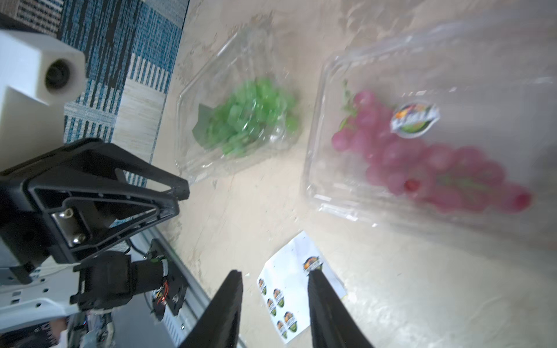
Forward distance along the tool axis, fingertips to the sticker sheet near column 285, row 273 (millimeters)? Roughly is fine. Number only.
106
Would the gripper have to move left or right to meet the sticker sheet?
right
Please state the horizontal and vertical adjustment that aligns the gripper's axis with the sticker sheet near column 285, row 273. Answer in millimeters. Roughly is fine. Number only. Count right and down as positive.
[11, 130]
